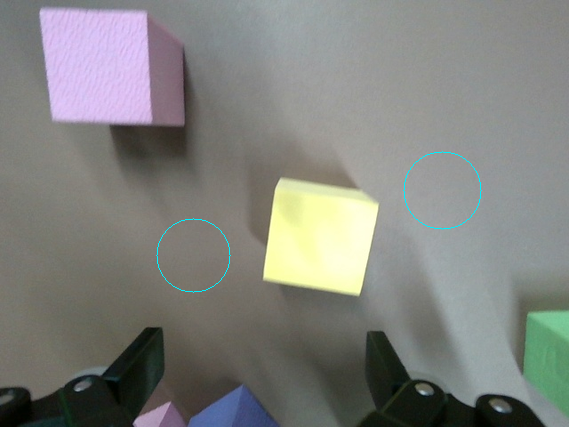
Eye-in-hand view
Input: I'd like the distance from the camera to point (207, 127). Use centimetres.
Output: 26.1 cm
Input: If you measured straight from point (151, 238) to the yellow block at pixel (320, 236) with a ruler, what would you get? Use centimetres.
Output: 14.7 cm
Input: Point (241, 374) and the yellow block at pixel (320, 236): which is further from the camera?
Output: point (241, 374)
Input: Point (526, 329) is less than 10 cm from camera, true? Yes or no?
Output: no
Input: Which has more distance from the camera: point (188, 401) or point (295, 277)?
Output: point (188, 401)
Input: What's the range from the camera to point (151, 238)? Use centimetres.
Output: 28.0 cm
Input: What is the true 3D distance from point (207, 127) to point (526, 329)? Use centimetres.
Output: 30.9 cm
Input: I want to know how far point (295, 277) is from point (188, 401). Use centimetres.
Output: 18.7 cm
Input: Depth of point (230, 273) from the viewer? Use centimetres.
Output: 28.5 cm
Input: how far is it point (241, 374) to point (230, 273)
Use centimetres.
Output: 9.5 cm
